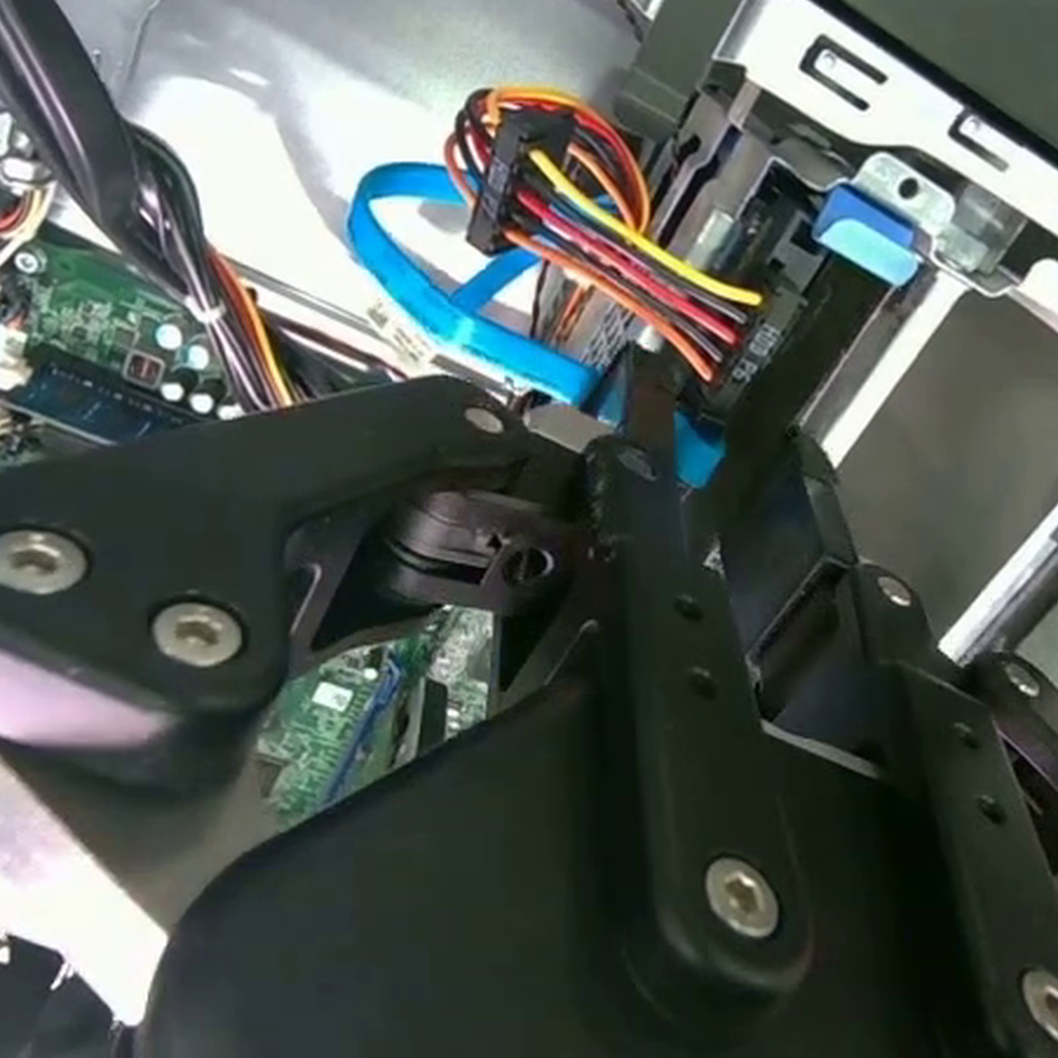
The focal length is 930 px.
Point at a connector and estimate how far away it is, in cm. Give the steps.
Position in the image: (531, 130)
Edge pixels: (494, 254), (542, 112)
Apparent size = sqrt((542 - 494)**2 + (254 - 112)**2) = 150 px
Actual size ~ 2.4 cm
Depth = focal length * actual size / apparent size = 930 * 2.4 / 150 = 14.9 cm
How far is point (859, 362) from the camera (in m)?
0.166
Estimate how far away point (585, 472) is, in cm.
11.5
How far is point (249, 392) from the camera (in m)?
0.250
